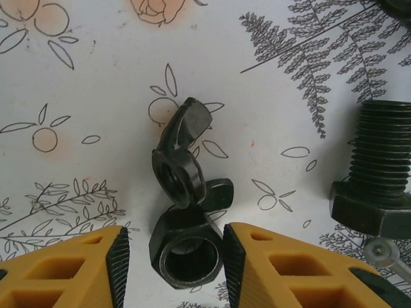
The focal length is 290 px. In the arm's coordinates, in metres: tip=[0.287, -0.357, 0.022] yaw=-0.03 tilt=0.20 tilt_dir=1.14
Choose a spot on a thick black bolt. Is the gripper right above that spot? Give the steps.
Thick black bolt: at (381, 167)
Going straight down, the gripper lands at: (176, 239)
Gap right in the image ≈ 0.062 m
Gap up in the image ≈ 0.023 m
Image right, in the arm's axes = (cos(yaw), sin(yaw)) = (cos(-0.03), sin(-0.03)) = (1.000, -0.030)
Image up, in the arm's axes = (-sin(yaw), cos(yaw)) = (0.030, 1.000)
Move = gap right × image right + gap up × image up = 0.062 × (1.000, -0.030) + 0.023 × (0.030, 1.000) = (0.063, 0.021) m
Target = tip + move = (0.287, -0.357) + (0.063, 0.021) = (0.350, -0.336) m
Length of the move = √(0.063² + 0.021²) = 0.066 m
Lined up (within 0.02 m)? 0.066 ≥ 0.02, so no
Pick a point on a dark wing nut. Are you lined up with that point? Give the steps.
Dark wing nut: at (184, 152)
Going straight down, the gripper lands at: (176, 239)
Gap right in the image ≈ 0.003 m
Gap up in the image ≈ 0.030 m
Image right, in the arm's axes = (cos(yaw), sin(yaw)) = (cos(-0.03), sin(-0.03)) = (1.000, -0.030)
Image up, in the arm's axes = (-sin(yaw), cos(yaw)) = (0.030, 1.000)
Move = gap right × image right + gap up × image up = 0.003 × (1.000, -0.030) + 0.030 × (0.030, 1.000) = (0.004, 0.030) m
Target = tip + move = (0.287, -0.357) + (0.004, 0.030) = (0.291, -0.327) m
Length of the move = √(0.004² + 0.030²) = 0.030 m
Lined up (within 0.02 m)? 0.030 ≥ 0.02, so no
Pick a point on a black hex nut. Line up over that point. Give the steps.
Black hex nut: at (184, 254)
Going straight down, the gripper lands at: (176, 239)
Gap right in the image ≈ 0.003 m
Gap up in the image ≈ -0.012 m
Image right, in the arm's axes = (cos(yaw), sin(yaw)) = (cos(-0.03), sin(-0.03)) = (1.000, -0.030)
Image up, in the arm's axes = (-sin(yaw), cos(yaw)) = (0.030, 1.000)
Move = gap right × image right + gap up × image up = 0.003 × (1.000, -0.030) + (-0.012) × (0.030, 1.000) = (0.003, -0.012) m
Target = tip + move = (0.287, -0.357) + (0.003, -0.012) = (0.290, -0.369) m
Length of the move = √(0.003² + (-0.012)²) = 0.012 m
Lined up to begin with (within 0.02 m)? 0.012 < 0.02, so yes
